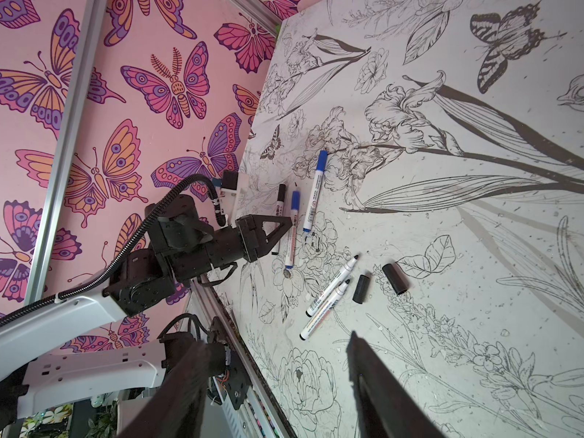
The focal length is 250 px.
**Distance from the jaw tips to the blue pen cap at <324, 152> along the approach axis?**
368 millimetres.

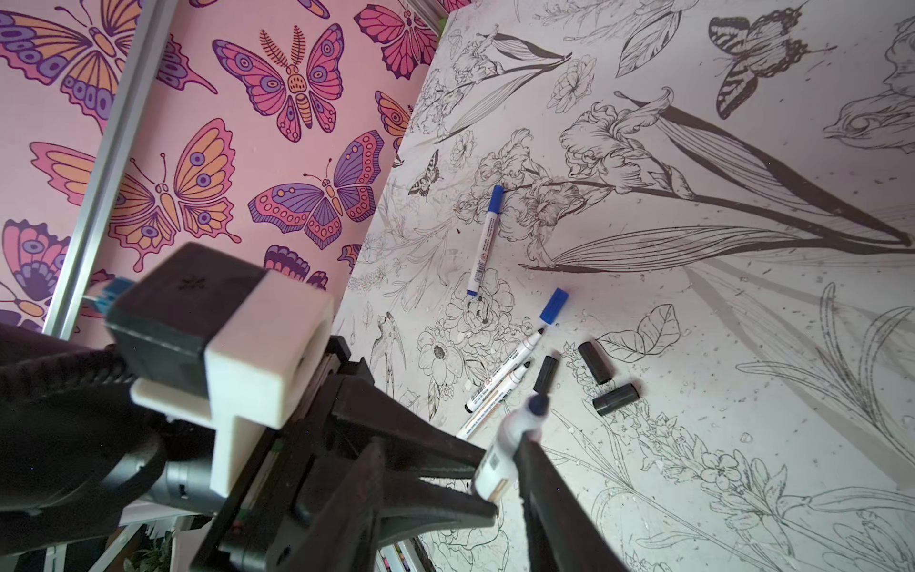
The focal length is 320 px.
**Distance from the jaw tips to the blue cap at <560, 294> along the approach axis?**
217 millimetres.

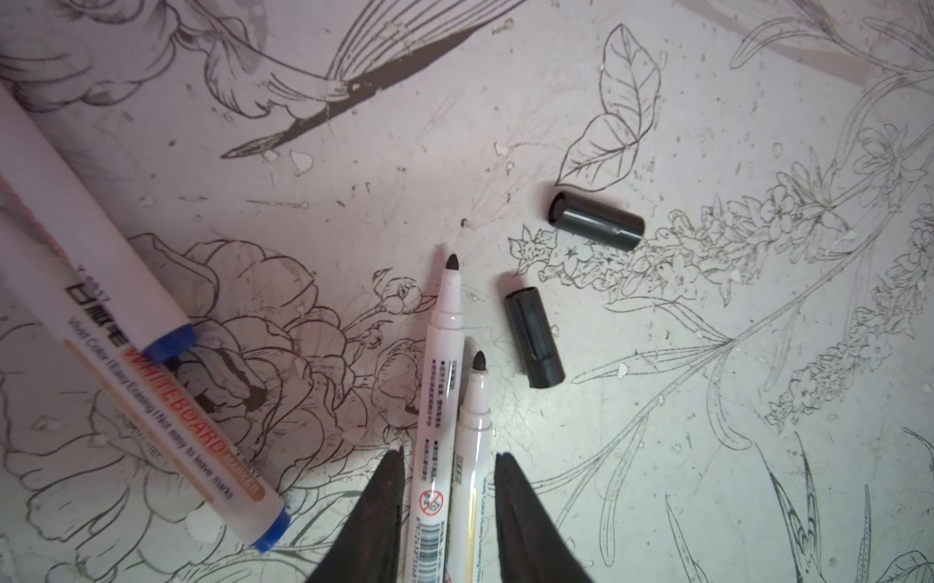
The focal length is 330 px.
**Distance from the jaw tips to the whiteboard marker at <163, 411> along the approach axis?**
10 millimetres.

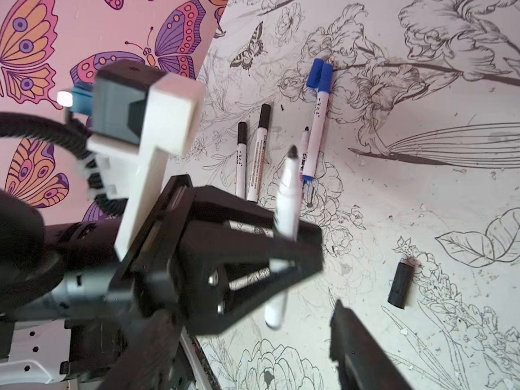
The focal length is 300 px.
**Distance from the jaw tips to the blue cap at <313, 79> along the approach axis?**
323 millimetres.

